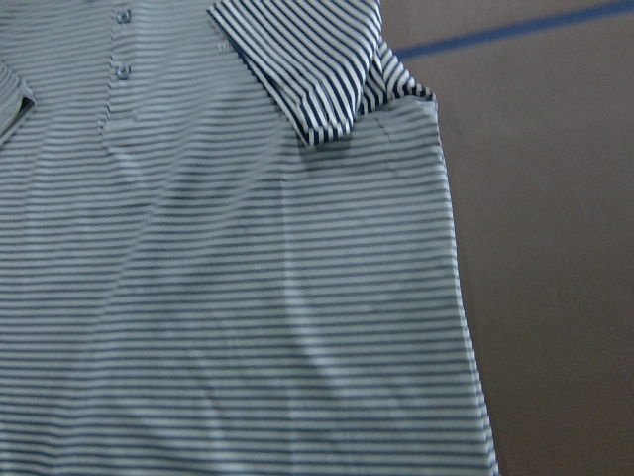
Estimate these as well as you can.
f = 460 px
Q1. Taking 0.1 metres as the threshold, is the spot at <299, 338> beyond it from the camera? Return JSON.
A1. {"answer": true}

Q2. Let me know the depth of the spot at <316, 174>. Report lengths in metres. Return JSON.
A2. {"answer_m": 0.326}

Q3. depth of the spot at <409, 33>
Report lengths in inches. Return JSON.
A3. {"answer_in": 13.0}

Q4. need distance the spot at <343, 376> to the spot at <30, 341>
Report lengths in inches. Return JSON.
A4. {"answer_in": 9.3}

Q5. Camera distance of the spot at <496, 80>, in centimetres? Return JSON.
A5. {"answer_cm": 30.9}

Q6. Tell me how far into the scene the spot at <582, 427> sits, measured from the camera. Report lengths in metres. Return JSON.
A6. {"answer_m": 0.253}

